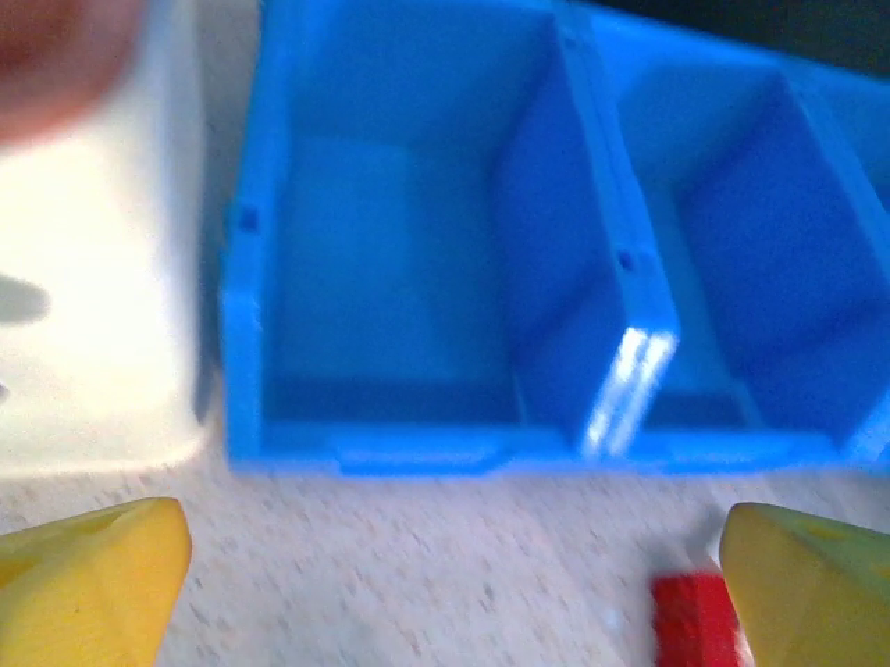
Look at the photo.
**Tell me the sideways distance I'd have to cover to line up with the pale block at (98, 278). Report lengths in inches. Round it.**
3 in left.

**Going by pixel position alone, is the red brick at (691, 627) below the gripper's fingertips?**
Yes.

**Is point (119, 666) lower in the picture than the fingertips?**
Yes.

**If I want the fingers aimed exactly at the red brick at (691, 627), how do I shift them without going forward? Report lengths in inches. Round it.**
4 in right and 6 in down.

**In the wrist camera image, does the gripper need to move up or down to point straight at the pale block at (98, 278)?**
Up.

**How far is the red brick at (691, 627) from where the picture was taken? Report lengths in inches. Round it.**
10 in.

